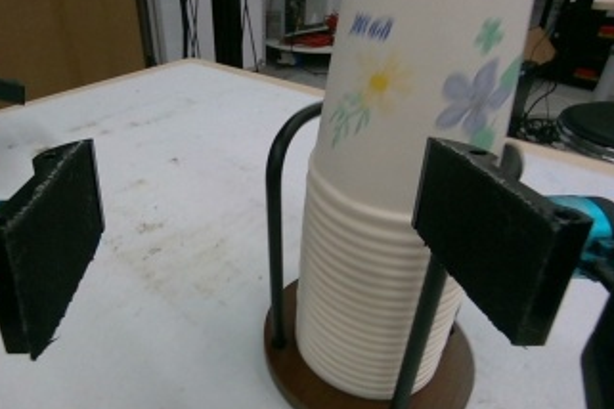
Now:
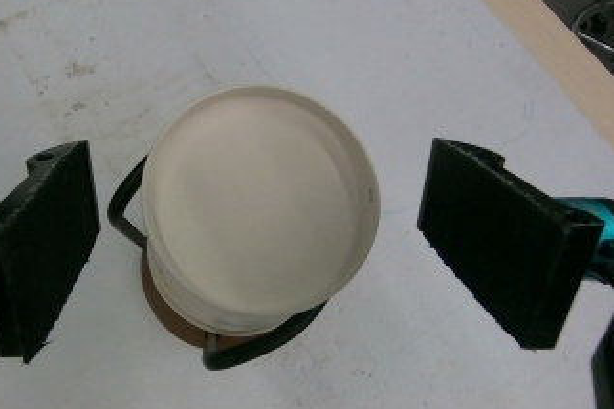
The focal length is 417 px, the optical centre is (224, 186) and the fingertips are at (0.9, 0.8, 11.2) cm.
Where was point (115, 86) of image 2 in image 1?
[187, 231]
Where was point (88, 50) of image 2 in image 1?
[155, 214]
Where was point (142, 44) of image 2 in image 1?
[201, 202]
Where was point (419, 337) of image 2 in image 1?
out of view
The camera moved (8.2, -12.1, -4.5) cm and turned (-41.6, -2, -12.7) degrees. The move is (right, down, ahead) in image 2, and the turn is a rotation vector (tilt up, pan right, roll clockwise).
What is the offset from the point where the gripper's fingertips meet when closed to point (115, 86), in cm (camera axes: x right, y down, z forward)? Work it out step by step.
In image 1: (187, 231)
Lens distortion: small
Corrected for the turn = (187, 231) rotated by (41.6, 2, 12.7) degrees = (225, -118)
Disparity in y = -118 - 86 = -204 px
Pixels from centre = -118 - 186 = -304 px
Depth = (focal length * move down - pixels from centre * move ahead) / disparity = (417 * (-12.1) - (-304) * (-4.5)) / (-204) = (-5045.7 - 1368) / (-204) = -6413.7 / (-204) = 31.4 cm
Right of the camera = (x - centre x) * depth / focal length = (115 - 224) * 31.4 / 417 = -8.2 cm
Down from the camera = (y - centre y) * depth / focal length = (86 - 186) * 31.4 / 417 = -7.5 cm
From the fingertips = (right, down, depth) - fingertips = (-8.2, -7.5, 31.4) - (0.9, 0.8, 11.2) = (-9.1, -8.3, 20.2) cm
Between the fingers? no
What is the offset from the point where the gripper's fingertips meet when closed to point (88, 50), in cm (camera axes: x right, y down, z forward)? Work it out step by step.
In image 1: (155, 214)
Lens distortion: small
Corrected for the turn = (155, 214) rotated by (41.6, 2, 12.7) degrees = (189, -154)
Disparity in y = -154 - 50 = -204 px
Pixels from centre = -154 - 186 = -340 px
Depth = (focal length * move down - pixels from centre * move ahead) / disparity = (417 * (-12.1) - (-340) * (-4.5)) / (-204) = (-5045.7 - 1530) / (-204) = -6575.7 / (-204) = 32.2 cm
Right of the camera = (x - centre x) * depth / focal length = (88 - 224) * 32.2 / 417 = -10.5 cm
Down from the camera = (y - centre y) * depth / focal length = (50 - 186) * 32.2 / 417 = -10.5 cm
From the fingertips = (right, down, depth) - fingertips = (-10.5, -10.5, 32.2) - (0.9, 0.8, 11.2) = (-11.4, -11.3, 21.0) cm
Between the fingers? no
